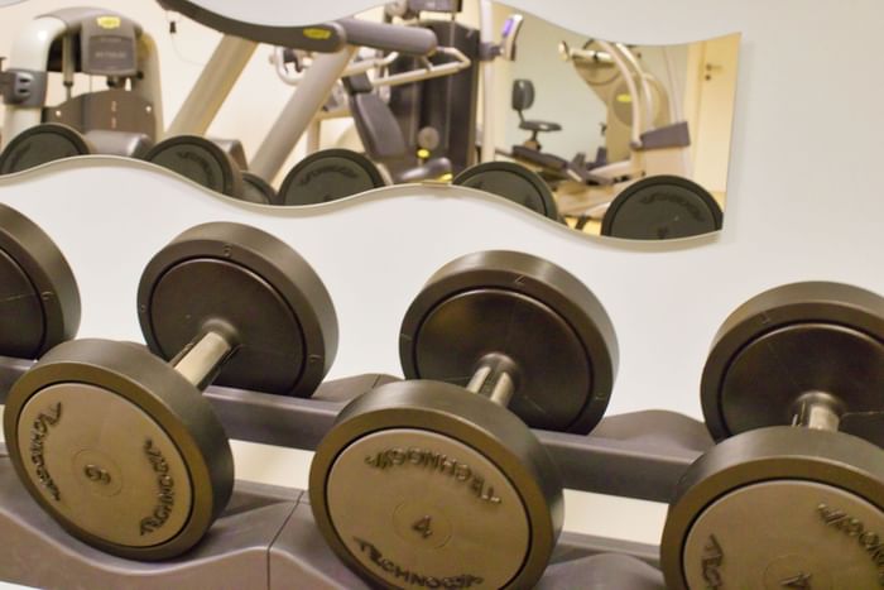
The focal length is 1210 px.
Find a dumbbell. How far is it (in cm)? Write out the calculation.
Location: (155, 408)
Endpoints: (54, 517), (294, 252)
Size in the image = sqrt((294 - 54)^2 + (517 - 252)^2) = 358 px
Physical size: about 20.7 cm
Depth = focal length * physical size / size in the image = 1210 * 20.7 / 358 = 70.0 cm
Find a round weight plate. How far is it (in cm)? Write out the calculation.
Location: (518, 332)
Endpoints: (419, 295), (611, 375)
Size in the image = sqrt((611 - 419)^2 + (375 - 295)^2) = 208 px
Physical size: about 13.0 cm
Depth = focal length * physical size / size in the image = 1210 * 13.0 / 208 = 75.6 cm
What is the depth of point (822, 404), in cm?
71.5
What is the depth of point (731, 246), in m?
0.798
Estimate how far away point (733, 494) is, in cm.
62.2
